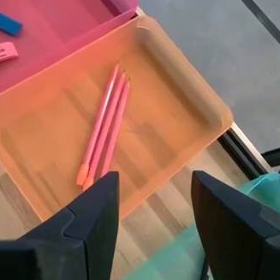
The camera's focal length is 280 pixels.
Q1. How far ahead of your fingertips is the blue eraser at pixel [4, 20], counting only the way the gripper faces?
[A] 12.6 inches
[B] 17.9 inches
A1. [A] 12.6 inches

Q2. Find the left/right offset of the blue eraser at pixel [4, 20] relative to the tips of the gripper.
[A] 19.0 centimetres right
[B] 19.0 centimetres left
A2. [B] 19.0 centimetres left

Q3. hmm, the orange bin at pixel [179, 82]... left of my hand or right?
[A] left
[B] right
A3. [B] right

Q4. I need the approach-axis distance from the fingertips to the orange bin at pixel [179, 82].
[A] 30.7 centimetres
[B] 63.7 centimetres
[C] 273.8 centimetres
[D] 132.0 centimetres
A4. [A] 30.7 centimetres

